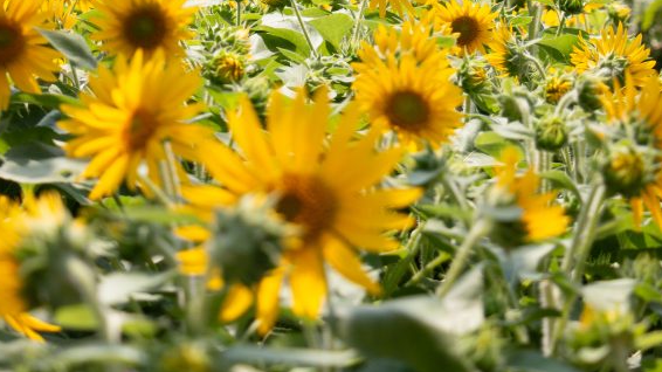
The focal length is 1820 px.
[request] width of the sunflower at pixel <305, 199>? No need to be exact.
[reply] 127 millimeters.
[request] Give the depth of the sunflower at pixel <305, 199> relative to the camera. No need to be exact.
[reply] 1017 millimeters.
